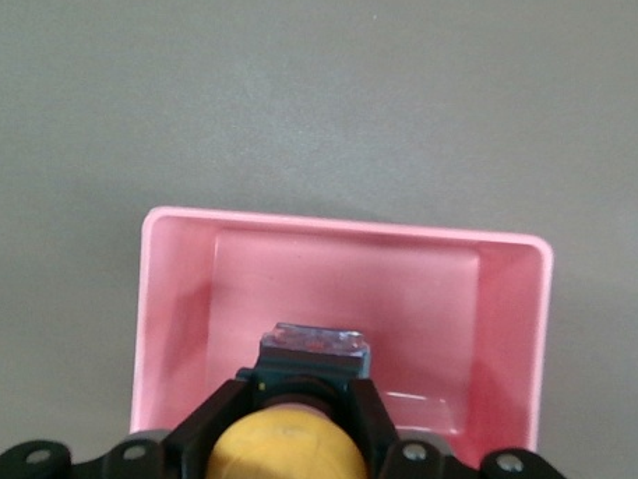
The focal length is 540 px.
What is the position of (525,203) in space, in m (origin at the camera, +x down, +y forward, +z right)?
(-0.017, 0.250, 0.097)

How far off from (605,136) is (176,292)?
20.5 cm

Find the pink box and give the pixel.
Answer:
[348,233]

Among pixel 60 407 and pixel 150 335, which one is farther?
pixel 60 407

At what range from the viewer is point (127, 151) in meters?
0.26

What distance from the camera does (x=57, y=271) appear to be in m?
0.27

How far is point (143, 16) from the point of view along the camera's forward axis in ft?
0.84

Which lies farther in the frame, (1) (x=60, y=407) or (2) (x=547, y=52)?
(1) (x=60, y=407)

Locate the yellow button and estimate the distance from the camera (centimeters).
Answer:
(285, 475), 12.0 centimeters

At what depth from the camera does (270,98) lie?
25.5 cm

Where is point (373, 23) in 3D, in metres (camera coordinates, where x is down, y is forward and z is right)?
(-0.103, 0.250, 0.026)

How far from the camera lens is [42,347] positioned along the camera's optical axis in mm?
268

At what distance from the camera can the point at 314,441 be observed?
0.398 feet

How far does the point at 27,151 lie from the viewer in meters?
0.26

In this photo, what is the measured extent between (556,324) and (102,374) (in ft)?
0.71

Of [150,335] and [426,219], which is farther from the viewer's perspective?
[426,219]

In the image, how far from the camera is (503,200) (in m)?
0.25

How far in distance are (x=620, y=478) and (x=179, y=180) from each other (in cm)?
25.2

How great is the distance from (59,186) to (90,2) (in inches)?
3.56
